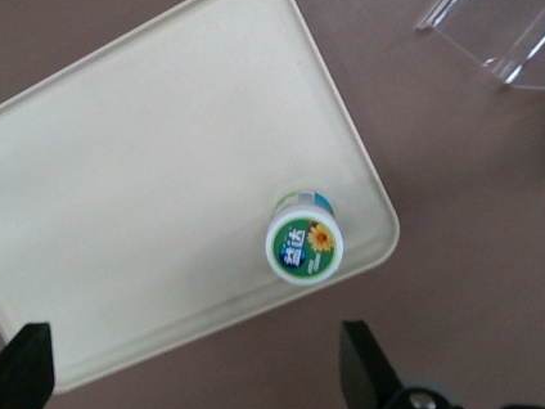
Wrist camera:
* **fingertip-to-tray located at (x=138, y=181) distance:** 28 centimetres
